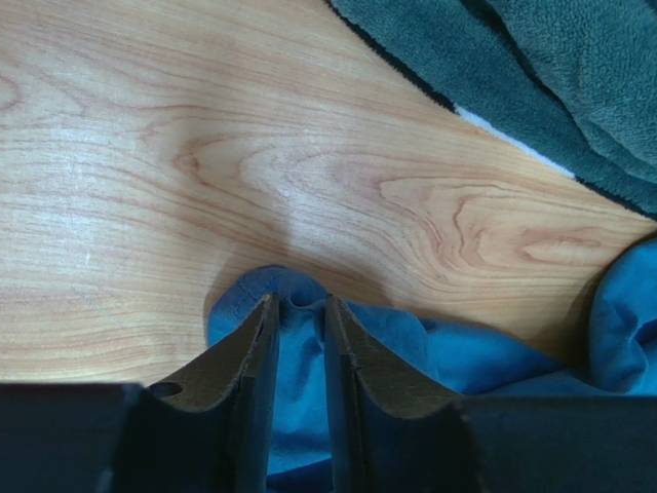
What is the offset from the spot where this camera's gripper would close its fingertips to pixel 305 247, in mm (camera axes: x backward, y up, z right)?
(-29, 19, 0)

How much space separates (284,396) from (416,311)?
71mm

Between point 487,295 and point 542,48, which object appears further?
point 487,295

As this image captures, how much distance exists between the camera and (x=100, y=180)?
145mm

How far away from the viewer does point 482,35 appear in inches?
6.04

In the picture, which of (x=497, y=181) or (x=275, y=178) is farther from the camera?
(x=497, y=181)

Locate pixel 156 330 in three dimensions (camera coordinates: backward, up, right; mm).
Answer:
(-171, -33, -68)

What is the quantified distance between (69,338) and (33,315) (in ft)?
0.05

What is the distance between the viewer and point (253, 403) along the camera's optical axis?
8.2cm

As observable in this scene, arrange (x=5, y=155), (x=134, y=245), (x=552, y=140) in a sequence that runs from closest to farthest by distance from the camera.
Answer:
(x=5, y=155) → (x=134, y=245) → (x=552, y=140)

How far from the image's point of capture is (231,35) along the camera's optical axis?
0.467 feet

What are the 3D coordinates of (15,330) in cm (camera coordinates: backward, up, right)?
(-15.4, -3.0, -11.4)

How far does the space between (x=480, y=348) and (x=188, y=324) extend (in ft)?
0.45

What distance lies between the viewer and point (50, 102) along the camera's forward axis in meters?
0.13

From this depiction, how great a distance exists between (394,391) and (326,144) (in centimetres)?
11.2

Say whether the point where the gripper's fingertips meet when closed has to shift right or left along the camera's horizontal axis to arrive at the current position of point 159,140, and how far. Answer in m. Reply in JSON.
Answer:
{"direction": "left", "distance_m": 0.048}

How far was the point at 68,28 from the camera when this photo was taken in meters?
0.13

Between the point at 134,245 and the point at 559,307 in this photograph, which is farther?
the point at 559,307

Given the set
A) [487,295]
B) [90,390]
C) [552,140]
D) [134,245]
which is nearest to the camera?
[90,390]

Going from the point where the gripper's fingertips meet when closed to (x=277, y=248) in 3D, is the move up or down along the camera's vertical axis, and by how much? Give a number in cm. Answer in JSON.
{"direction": "up", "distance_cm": 1.9}

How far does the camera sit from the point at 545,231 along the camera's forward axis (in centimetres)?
21.4

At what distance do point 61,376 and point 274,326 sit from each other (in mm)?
100

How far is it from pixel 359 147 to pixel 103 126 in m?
0.09

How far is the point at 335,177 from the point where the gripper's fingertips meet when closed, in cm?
5.3

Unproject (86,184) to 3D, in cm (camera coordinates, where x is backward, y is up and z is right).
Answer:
(-14.4, 2.1, -8.1)

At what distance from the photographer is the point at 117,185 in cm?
14.7

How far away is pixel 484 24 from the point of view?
0.494 ft
